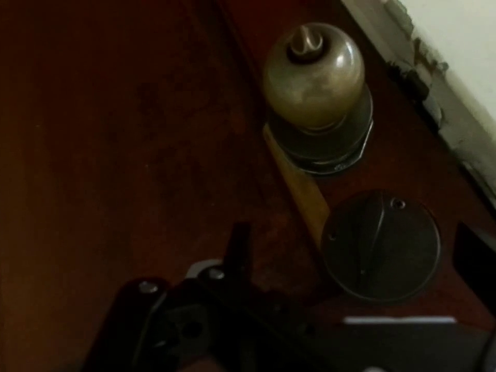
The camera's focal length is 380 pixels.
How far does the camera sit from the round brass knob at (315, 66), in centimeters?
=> It's about 18.3 cm away.
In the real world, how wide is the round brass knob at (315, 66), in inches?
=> Best guess: 2.0 in.
